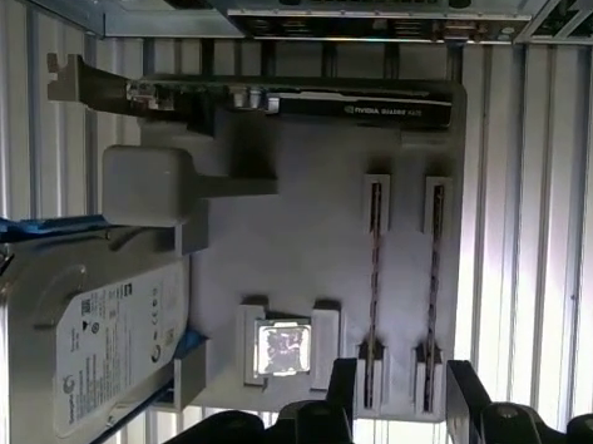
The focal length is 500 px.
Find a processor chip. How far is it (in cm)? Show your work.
Position in the image: (283, 348)
Edges: (253, 348), (310, 348)
Size in the image = 310 − 253 = 57 px
True size ≈ 3.5 cm
Distance from the camera = focal length × true size ÷ size in the image = 500 × 3.5 ÷ 57 = 30.7 cm
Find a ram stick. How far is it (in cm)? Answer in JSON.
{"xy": [375, 291], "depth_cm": 30.9}
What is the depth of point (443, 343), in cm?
31.4
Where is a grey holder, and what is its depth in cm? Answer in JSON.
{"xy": [307, 240], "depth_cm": 31.2}
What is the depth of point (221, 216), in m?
0.315
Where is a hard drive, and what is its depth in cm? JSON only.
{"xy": [94, 353], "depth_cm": 22.6}
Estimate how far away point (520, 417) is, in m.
0.111
